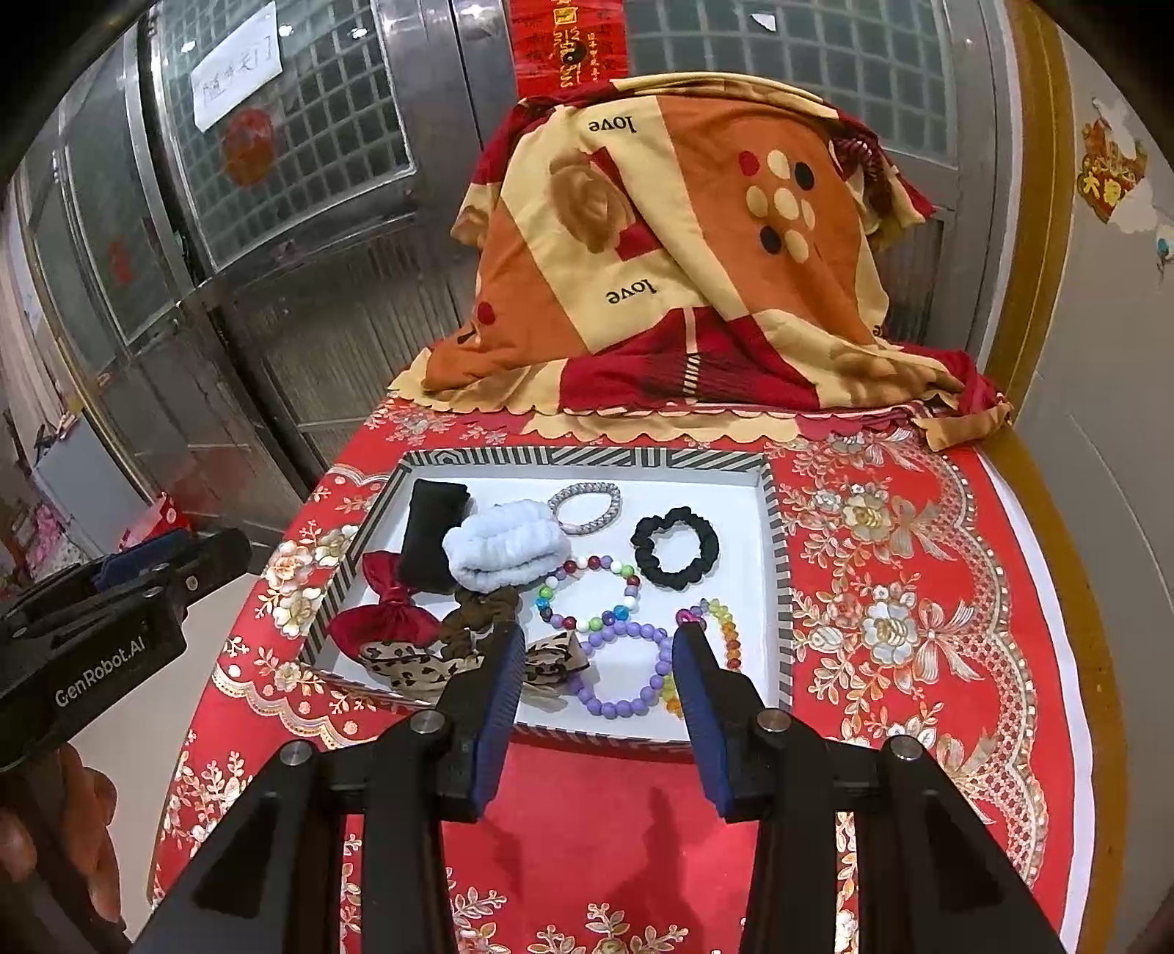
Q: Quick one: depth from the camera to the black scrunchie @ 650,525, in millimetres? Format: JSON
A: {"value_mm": 340}
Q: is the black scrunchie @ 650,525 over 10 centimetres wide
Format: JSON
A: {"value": false}
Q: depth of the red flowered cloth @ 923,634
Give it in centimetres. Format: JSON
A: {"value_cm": 25.6}
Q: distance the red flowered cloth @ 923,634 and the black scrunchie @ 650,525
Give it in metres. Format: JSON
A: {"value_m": 0.227}
